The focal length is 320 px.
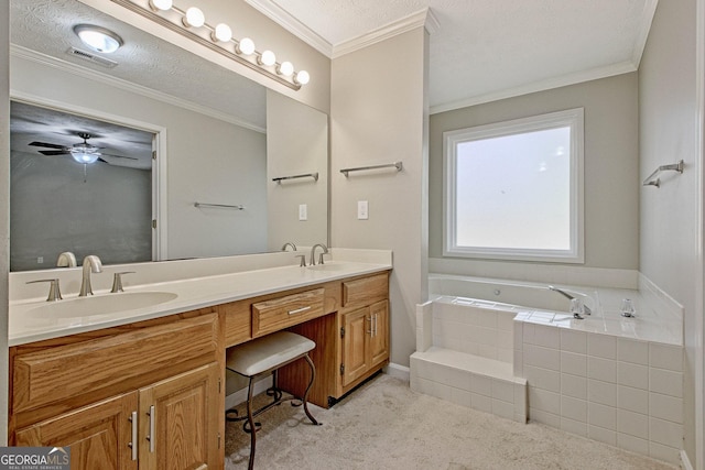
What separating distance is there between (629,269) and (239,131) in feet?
10.8

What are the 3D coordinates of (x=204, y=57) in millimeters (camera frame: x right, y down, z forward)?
(-829, -992, 1810)

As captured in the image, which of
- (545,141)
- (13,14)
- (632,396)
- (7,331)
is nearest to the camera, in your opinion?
(7,331)

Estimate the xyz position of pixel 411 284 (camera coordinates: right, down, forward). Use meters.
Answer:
(0.42, 0.35, 2.30)

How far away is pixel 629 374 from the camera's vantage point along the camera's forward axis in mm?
1620

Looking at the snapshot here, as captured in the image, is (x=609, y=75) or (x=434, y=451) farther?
(x=609, y=75)

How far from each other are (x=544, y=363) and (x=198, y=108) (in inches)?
95.6

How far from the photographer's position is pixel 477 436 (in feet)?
5.57

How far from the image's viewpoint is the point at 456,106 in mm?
3510

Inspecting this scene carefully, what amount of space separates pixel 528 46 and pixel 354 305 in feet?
7.73

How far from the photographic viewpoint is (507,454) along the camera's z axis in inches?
61.6

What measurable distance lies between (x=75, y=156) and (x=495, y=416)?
2480mm

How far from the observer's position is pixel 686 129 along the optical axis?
1.42 metres

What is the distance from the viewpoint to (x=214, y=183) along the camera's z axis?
186 cm

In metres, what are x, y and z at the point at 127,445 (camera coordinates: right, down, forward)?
(-0.71, 0.67, 1.02)

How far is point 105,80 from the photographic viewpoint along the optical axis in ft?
4.75

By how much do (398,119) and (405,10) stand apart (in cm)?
68

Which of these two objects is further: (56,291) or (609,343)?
(609,343)

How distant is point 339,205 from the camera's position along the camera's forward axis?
2.62 metres

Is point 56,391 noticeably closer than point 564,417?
Yes

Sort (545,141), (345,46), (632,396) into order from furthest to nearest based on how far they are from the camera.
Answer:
(545,141), (345,46), (632,396)

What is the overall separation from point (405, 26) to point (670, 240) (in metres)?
2.05

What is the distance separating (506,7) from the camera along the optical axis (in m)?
2.05
